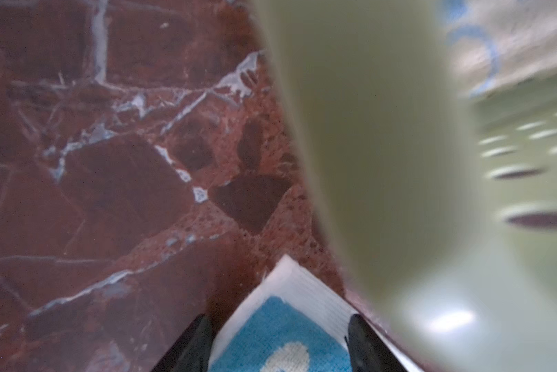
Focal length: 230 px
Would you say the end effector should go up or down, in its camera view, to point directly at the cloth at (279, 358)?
down

